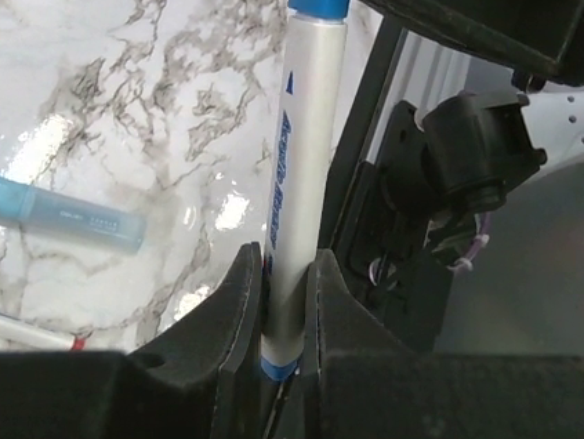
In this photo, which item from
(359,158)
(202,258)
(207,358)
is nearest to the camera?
(207,358)

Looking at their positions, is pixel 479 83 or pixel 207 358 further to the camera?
pixel 479 83

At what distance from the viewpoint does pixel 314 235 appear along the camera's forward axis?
12.2 cm

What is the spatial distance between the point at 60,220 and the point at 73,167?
45 millimetres

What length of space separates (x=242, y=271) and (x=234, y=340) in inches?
1.39

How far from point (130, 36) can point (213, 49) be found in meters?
0.070

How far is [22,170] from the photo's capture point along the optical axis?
362 millimetres

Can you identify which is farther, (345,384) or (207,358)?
(207,358)

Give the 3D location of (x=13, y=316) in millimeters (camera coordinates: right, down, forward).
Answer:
(-169, 59, 336)

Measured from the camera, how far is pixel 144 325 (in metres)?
0.373

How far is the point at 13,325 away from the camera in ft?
1.083

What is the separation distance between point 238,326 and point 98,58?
37.4cm

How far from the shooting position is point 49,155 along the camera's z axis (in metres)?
0.373

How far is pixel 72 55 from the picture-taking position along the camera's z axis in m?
0.399

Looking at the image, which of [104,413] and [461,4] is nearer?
[104,413]

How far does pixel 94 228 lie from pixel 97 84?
0.115 metres

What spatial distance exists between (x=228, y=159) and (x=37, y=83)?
148 mm

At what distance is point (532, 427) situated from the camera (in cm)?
3.1

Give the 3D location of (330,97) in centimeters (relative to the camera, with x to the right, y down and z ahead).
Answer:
(0.8, -2.5, 10.8)

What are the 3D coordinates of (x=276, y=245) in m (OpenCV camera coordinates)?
(-0.003, 0.006, 0.123)

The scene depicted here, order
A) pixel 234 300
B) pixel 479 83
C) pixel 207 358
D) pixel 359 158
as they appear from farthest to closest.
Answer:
1. pixel 479 83
2. pixel 359 158
3. pixel 234 300
4. pixel 207 358

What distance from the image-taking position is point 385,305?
0.470 metres

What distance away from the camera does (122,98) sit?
1.344 ft
